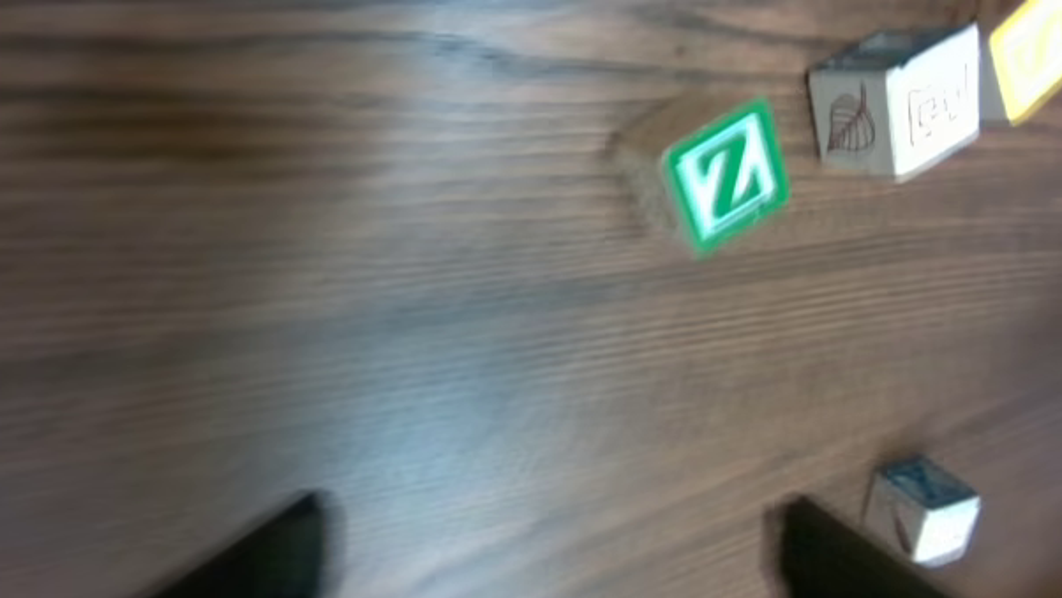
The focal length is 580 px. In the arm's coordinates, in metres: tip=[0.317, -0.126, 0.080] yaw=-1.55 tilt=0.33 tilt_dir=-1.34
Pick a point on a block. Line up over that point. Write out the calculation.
Block: pixel (895, 89)
Where the gripper would land: (455, 322)
Gap right in the picture ≈ 0.116 m
Gap up in the picture ≈ 0.068 m
Picture right, in the arm's axes = (cos(yaw), sin(yaw)) = (cos(-1.55), sin(-1.55)) = (0.021, -1.000)
Picture up, in the arm's axes = (-sin(yaw), cos(yaw)) = (1.000, 0.021)
Move = gap right * picture right + gap up * picture up = 0.116 * (0.021, -1.000) + 0.068 * (1.000, 0.021) = (0.070, -0.115) m
New position = tip + move = (0.317, -0.126) + (0.070, -0.115) = (0.387, -0.241) m
Length of the move = sqrt(0.070^2 + (-0.115)^2) = 0.135 m
Lined up already (within 0.02 m)? 0.135 >= 0.02, so no
